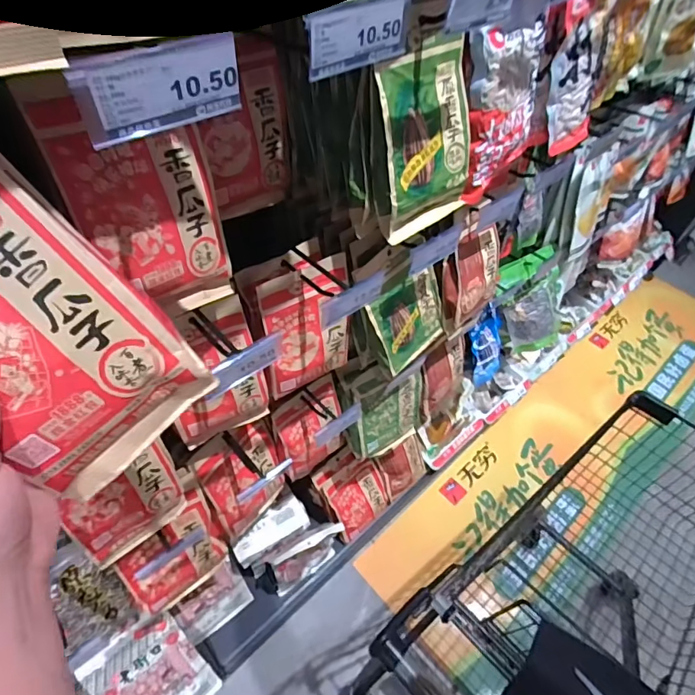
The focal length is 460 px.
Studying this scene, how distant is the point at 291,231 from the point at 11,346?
0.561 metres

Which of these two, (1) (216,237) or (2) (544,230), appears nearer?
(1) (216,237)

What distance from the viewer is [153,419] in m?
0.337

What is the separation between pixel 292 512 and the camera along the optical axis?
1108 millimetres

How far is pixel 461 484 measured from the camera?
154.7 cm

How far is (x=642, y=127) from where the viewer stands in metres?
1.135

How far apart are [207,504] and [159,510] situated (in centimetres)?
21.1

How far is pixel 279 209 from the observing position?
2.547 ft

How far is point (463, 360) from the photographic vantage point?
3.614ft

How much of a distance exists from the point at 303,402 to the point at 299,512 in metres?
0.381

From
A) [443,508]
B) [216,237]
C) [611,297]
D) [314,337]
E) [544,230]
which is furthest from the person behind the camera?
[611,297]

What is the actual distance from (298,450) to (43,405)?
67.5cm

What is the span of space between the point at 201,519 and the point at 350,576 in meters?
0.729

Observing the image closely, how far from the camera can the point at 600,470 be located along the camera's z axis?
1.104m

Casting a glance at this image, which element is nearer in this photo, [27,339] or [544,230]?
[27,339]

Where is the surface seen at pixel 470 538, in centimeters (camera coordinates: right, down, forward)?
(38.8, 60.0, 145.4)

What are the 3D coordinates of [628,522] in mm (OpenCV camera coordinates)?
(638, 398, 1050)

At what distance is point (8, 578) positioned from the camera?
256 mm

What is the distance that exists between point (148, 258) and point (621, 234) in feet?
5.115

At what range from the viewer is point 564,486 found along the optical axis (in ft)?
3.620

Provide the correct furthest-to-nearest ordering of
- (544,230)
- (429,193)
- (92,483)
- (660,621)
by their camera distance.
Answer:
(544,230), (660,621), (429,193), (92,483)

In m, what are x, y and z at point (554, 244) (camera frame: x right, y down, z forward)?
(0.524, -0.261, 1.173)

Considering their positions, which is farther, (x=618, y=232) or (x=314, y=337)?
(x=618, y=232)
